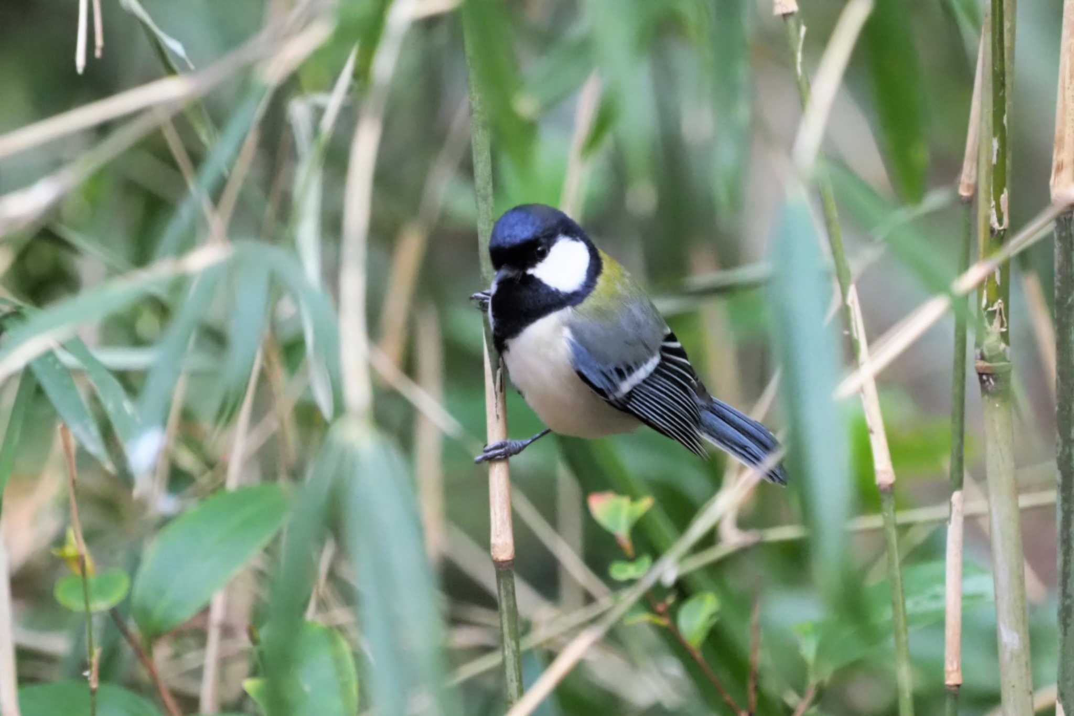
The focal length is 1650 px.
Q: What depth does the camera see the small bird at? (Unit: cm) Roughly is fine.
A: roughly 62cm
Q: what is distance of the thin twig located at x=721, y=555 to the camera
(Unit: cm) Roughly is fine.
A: roughly 59cm
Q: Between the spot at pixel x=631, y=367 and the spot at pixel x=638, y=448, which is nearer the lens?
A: the spot at pixel x=631, y=367
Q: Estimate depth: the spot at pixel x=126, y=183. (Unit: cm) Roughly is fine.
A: roughly 76cm
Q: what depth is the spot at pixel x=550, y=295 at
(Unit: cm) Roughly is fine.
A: roughly 61cm
